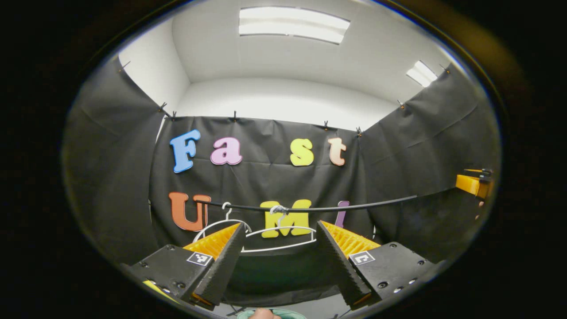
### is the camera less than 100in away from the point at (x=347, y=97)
yes

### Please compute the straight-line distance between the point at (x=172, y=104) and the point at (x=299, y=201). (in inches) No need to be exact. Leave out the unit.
80

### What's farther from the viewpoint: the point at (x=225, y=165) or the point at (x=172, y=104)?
point at (x=172, y=104)

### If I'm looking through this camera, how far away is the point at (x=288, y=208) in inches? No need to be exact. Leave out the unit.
17

